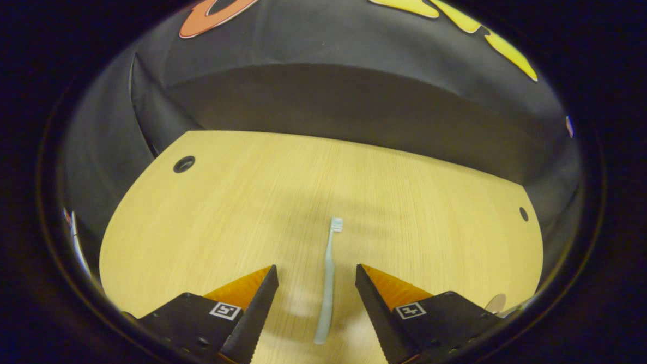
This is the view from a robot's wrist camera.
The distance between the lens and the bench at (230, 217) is 21 cm.
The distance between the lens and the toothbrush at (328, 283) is 15 cm.
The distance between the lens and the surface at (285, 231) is 20 cm.
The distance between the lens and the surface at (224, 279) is 15 cm.
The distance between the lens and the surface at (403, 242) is 20 cm.
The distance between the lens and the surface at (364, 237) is 20 cm.
